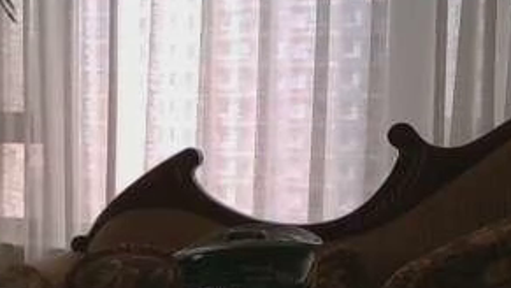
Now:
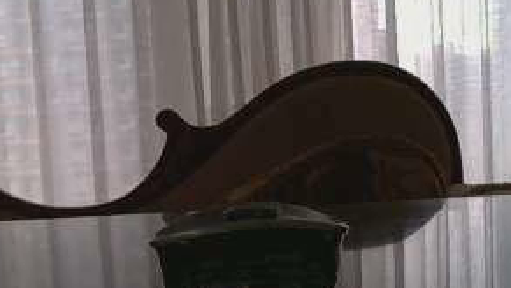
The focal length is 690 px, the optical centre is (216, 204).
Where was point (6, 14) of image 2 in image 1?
[235, 4]
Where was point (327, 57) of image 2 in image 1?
out of view
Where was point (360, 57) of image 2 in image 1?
out of view
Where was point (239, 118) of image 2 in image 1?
[491, 141]
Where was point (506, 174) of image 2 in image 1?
out of view
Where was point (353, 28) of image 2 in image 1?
out of view
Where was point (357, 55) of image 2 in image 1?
out of view
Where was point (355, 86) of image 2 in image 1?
out of view
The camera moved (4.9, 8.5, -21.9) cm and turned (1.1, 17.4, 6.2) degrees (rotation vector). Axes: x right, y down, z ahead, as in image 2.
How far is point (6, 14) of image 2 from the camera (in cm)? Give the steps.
Match in image 1: (235, 4)
Lens distortion: small
Without the rotation = (235, 4) rotated by (-1.1, -17.4, -6.2) degrees = (-1, 21)
Shift in x = -1 - 6 = -7 px, too small to triangulate
Estimated depth ≈ 249.0 cm
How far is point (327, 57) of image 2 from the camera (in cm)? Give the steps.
Match in image 1: out of view, so can't triangulate
Estimated depth ≈ 247.5 cm
